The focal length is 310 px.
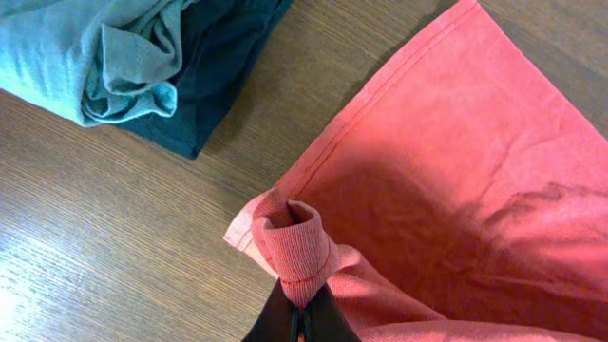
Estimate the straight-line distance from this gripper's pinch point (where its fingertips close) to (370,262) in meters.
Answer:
0.183

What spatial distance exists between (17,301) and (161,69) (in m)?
0.224

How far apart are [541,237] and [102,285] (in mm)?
383

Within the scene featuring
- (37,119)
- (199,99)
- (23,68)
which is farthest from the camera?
(37,119)

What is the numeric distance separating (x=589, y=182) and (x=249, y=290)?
0.329 meters

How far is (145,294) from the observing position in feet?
0.816

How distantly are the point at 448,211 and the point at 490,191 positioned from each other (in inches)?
1.75

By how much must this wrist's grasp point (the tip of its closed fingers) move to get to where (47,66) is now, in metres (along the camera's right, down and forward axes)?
(-0.126, -0.086, 0.056)

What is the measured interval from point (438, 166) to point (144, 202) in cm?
25.3

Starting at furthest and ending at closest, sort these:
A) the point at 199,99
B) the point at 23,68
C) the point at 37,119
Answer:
the point at 37,119
the point at 199,99
the point at 23,68

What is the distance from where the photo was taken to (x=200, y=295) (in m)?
0.253

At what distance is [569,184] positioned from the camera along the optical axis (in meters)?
0.286

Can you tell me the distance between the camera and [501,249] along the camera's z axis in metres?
0.276

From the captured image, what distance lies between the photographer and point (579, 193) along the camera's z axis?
0.286m

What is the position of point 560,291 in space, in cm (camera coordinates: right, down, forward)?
(23.6, 11.0, 28.1)

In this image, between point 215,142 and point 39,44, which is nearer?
point 39,44

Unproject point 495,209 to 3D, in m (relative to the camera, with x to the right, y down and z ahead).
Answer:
(0.173, 0.034, 0.278)

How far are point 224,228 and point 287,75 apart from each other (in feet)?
0.464

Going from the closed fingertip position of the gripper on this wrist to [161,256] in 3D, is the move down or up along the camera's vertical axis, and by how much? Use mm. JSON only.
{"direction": "down", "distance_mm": 36}

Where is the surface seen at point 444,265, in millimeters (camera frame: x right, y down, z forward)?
(123, 83, 271)

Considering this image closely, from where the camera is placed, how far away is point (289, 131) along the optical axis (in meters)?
0.266

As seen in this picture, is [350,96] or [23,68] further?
[350,96]

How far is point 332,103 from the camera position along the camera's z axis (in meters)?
0.272

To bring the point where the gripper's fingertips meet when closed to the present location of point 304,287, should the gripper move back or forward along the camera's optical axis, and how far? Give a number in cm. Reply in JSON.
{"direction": "back", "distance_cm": 1.9}

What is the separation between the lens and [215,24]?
0.715 feet

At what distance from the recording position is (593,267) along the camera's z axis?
284 millimetres

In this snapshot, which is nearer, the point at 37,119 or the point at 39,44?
the point at 39,44
